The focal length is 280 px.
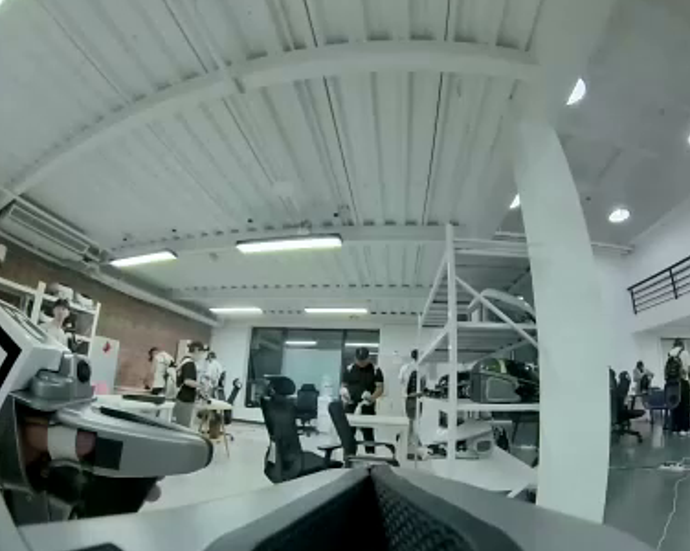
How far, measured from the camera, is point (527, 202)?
140.5cm

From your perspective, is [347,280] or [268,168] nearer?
[268,168]

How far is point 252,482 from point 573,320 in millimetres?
3323

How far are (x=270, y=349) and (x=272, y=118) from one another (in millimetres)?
4080

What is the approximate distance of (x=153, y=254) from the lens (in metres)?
3.403

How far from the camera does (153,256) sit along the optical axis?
343.0 cm

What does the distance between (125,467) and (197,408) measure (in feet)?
12.872

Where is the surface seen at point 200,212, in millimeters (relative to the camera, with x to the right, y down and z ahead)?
(-1704, -790, 3204)

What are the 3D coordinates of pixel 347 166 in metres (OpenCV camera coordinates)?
(0.015, -0.966, 2.455)

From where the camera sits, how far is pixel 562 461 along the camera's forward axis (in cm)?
78.3

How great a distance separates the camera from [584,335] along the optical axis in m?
0.957

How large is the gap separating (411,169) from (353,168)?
0.511 m

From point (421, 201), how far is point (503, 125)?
44.86 inches

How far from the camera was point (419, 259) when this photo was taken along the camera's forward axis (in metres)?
3.976

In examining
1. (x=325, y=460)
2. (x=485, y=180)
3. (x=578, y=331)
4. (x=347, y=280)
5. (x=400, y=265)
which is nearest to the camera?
(x=578, y=331)

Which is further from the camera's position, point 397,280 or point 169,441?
point 397,280

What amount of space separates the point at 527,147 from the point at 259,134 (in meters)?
1.912

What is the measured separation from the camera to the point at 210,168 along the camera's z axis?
8.322 feet

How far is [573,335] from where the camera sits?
97.4cm

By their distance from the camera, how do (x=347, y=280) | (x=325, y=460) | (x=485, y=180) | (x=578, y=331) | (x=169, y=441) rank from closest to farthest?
(x=169, y=441), (x=578, y=331), (x=325, y=460), (x=485, y=180), (x=347, y=280)

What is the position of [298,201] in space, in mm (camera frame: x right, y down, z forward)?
(-497, -794, 2988)

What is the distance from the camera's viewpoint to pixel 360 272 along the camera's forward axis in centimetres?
457.8

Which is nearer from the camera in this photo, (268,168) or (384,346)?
(268,168)
